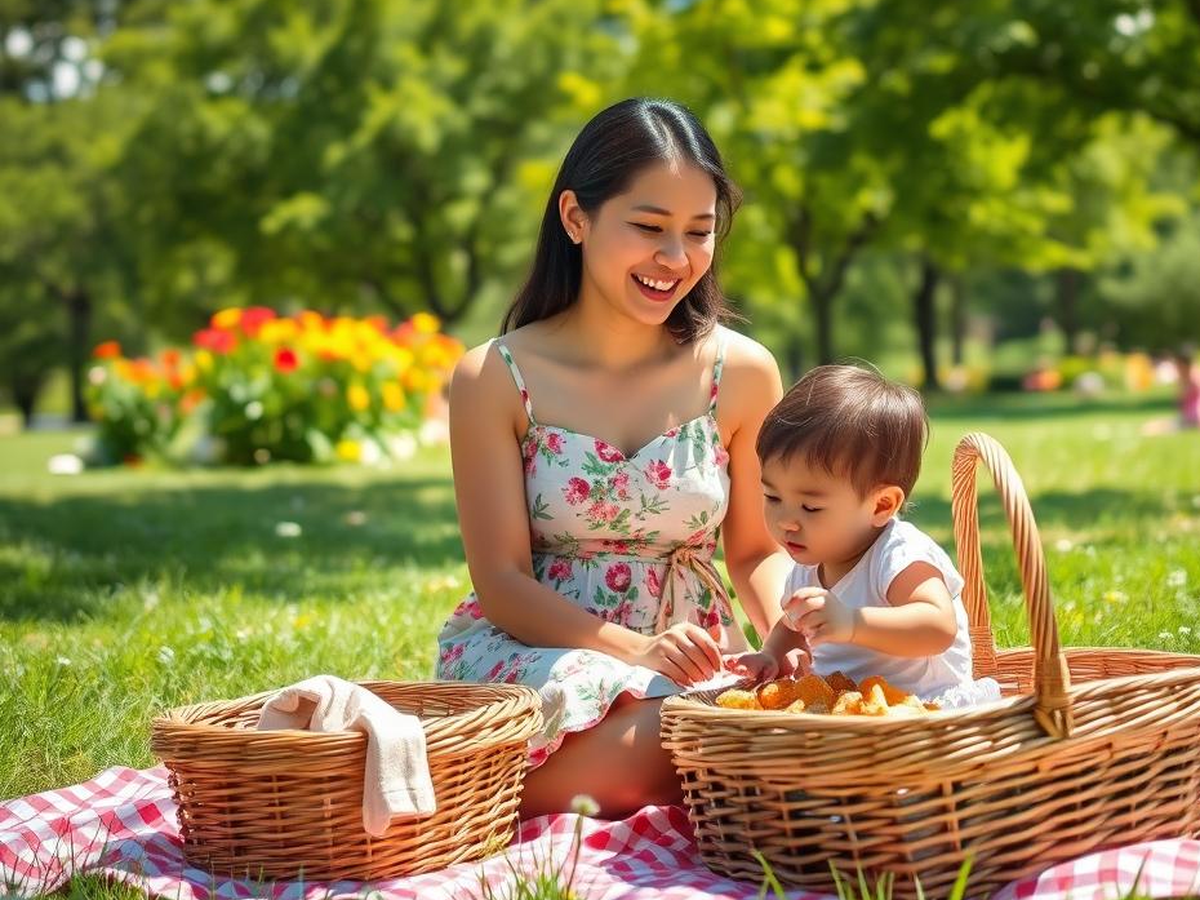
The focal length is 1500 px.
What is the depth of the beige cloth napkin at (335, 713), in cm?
266.4
